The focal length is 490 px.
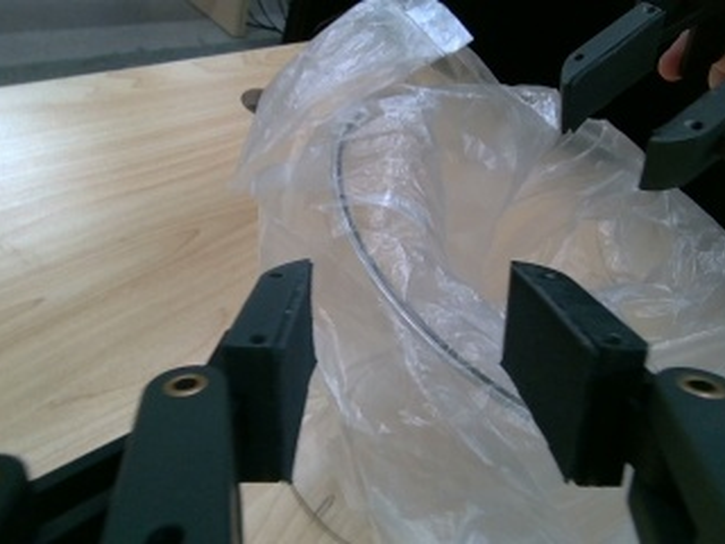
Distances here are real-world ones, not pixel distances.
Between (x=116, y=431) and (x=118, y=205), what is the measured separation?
153 millimetres

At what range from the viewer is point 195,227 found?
1.060 ft

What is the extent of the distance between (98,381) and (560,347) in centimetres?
23.0

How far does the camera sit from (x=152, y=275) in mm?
289

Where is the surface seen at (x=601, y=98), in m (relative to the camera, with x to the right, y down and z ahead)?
(0.081, -0.059, 0.166)

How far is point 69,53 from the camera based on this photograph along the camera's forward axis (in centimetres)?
151.3

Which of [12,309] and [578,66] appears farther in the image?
[12,309]

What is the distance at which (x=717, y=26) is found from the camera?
17.9cm

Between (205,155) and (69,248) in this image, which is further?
(205,155)

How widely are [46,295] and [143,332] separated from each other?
54mm

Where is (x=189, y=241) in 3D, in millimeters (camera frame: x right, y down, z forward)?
(-111, -19, 315)

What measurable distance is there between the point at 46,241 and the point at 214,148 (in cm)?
14.5

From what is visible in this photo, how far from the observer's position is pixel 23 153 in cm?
32.0

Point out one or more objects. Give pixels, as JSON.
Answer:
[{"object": "small dark disc", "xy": [250, 100]}]

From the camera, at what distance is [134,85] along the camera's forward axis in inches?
15.96

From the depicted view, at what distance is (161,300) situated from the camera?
0.918ft

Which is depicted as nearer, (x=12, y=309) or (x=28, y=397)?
(x=28, y=397)

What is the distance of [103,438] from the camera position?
0.223 metres
